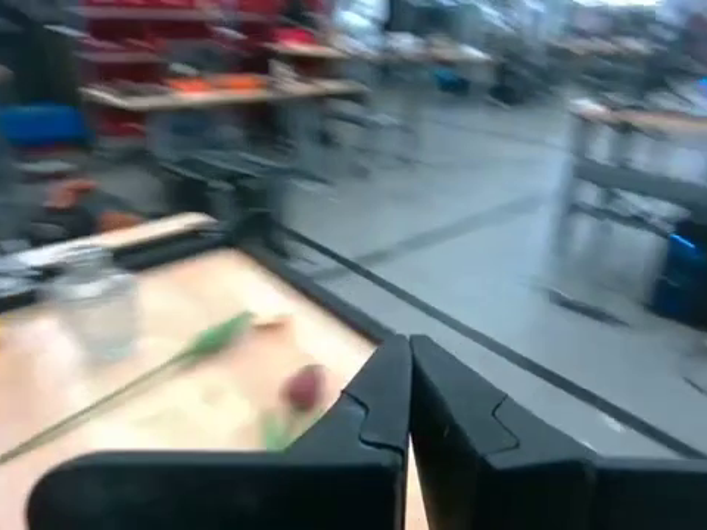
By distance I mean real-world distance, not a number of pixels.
* **point column 271, row 184–point column 522, row 308 distance:** 1.4 meters.
* **range to point column 551, row 283:** 2.5 meters.
* **depth reading for point column 514, row 59:** 5.1 meters.
* **point column 535, row 28 range from camera:** 4.9 meters.
* **point column 271, row 184 camera depth:** 2.5 meters.
* **depth of point column 145, row 180:** 3.7 meters.
* **point column 522, row 308 camera range:** 2.3 meters.
* **straight-line distance point column 145, row 180 to point column 224, row 206:** 1.7 meters.
